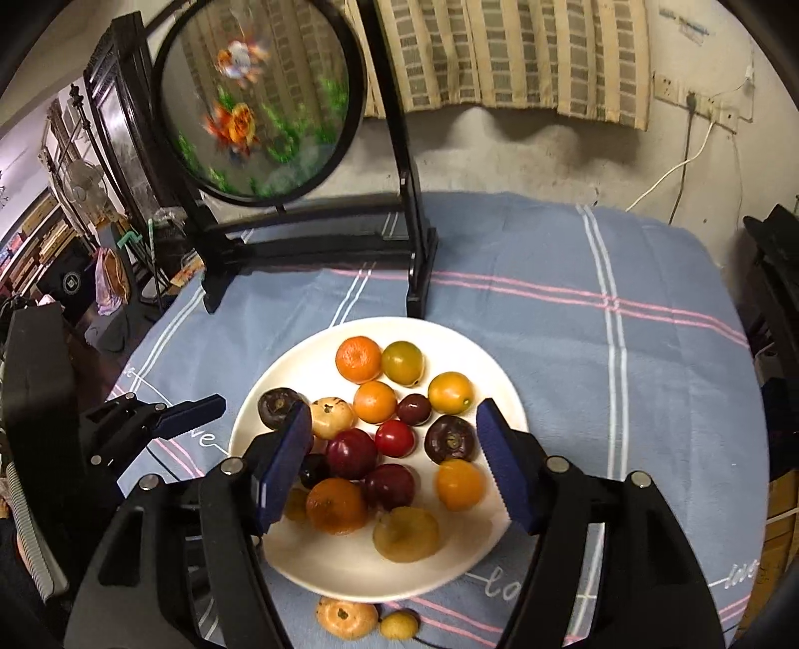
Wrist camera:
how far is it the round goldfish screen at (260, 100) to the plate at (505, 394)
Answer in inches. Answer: 14.6 in
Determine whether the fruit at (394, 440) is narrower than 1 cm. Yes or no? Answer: No
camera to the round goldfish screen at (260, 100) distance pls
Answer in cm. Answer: 23.5 cm
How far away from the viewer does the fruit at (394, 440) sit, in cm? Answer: 22.4 cm
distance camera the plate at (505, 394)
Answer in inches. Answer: 9.1 in
